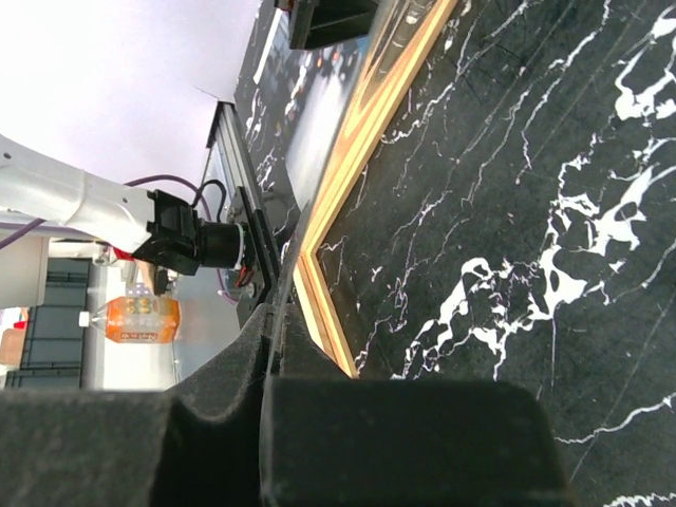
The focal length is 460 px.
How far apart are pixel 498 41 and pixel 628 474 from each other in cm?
22.3

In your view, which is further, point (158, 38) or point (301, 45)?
point (158, 38)

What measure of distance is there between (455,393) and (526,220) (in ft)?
0.745

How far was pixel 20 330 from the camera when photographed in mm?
2298

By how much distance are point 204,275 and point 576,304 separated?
2.288ft

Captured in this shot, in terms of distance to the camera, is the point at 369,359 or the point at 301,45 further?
the point at 369,359

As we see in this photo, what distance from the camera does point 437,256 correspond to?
0.970 ft

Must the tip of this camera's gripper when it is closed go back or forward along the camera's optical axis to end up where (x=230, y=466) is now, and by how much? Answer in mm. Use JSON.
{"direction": "back", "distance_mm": 97}

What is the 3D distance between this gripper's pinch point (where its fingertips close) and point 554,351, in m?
0.145

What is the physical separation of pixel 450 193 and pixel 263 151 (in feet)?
1.194

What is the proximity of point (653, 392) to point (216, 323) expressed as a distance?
2.077 feet

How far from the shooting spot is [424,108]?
1.042 feet

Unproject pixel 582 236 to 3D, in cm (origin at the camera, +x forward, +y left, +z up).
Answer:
(21.5, -11.0, 0.8)

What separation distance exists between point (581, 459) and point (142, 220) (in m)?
0.464

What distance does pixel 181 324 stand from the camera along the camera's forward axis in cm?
97.3

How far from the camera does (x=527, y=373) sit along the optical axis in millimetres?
234

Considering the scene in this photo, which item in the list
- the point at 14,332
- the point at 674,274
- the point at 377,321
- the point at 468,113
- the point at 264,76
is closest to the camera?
the point at 674,274

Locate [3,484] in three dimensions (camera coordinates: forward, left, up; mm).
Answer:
(27, 21, -15)

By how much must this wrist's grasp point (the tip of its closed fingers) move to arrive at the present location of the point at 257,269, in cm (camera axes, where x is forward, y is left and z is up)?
(43.2, 8.3, -0.2)

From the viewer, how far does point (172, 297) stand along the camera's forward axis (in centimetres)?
108.1

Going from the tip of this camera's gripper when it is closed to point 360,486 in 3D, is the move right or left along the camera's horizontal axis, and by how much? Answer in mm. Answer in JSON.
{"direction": "right", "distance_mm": 22}

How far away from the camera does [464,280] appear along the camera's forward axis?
0.275 meters

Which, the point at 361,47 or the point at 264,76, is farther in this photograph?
the point at 264,76

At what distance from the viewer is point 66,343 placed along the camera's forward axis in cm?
235.6

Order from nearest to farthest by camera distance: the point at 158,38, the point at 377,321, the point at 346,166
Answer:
the point at 377,321 → the point at 346,166 → the point at 158,38

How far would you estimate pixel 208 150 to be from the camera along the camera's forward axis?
2.815 feet

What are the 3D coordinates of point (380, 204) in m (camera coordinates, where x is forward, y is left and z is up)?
(0.353, -0.032, 0.037)
